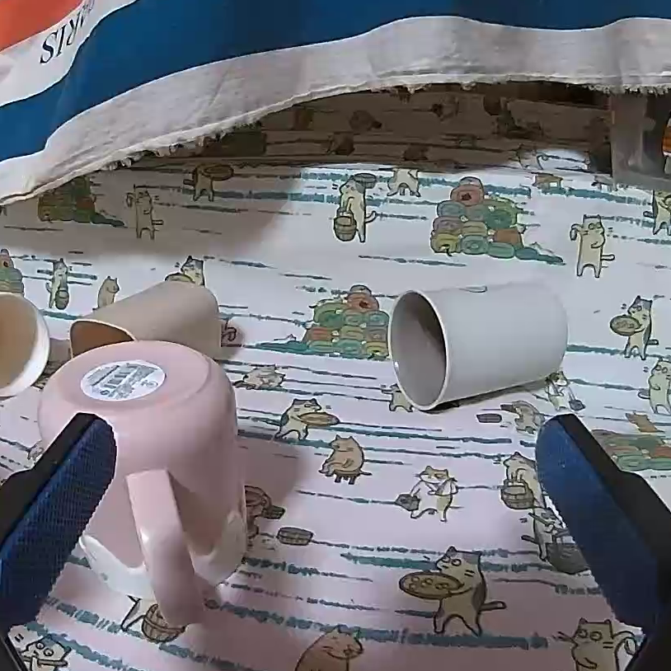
Suppose a caption reads 'the pink-and-white mug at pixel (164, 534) appears on the right side of the white cup at pixel (457, 344)'. Is the caption in error?
yes
Stretching a string straight from the camera to each, which of the beige square cup at pixel (173, 311) or the pink-and-white mug needs less string?
the pink-and-white mug
If this photo were mirrored by mistake, on which side of the white cup at pixel (457, 344) would the pink-and-white mug appear, right or left?
right
Suppose the image is a map with north at the top. Is the pink-and-white mug north of the white cup at pixel (457, 344)?
no
Suppose a camera move to centre the beige square cup at pixel (173, 311) is too large. Which side of centre will the beige square cup at pixel (173, 311) end up on, left or right?
right
